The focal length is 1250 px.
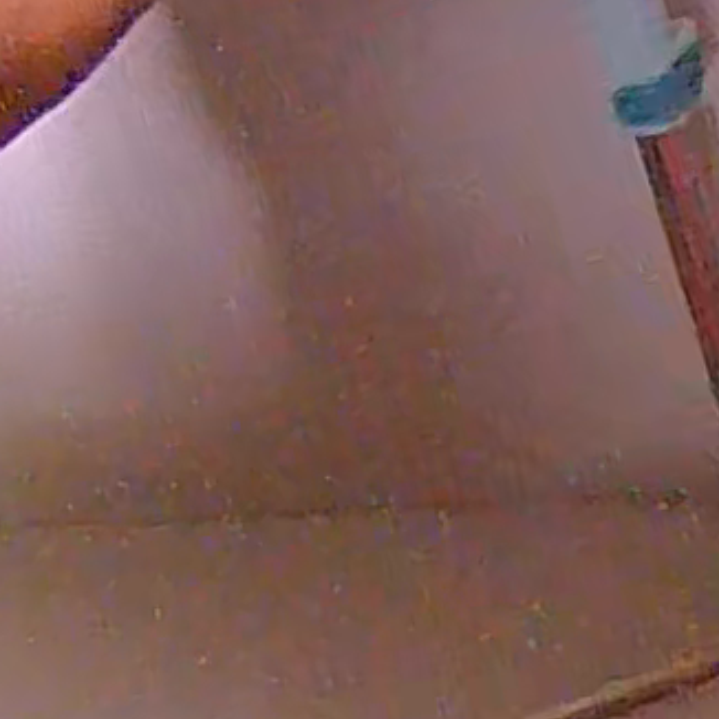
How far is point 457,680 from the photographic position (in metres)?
0.757

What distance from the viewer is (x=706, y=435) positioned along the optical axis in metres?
0.690

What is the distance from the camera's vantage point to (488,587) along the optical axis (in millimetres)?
744

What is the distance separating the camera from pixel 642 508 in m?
0.714

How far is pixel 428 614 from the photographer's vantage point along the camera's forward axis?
749mm

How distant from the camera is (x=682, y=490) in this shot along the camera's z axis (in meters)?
0.709

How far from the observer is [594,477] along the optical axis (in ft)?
2.326

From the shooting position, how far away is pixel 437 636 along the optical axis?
75.2 centimetres

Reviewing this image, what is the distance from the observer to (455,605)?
29.47 inches
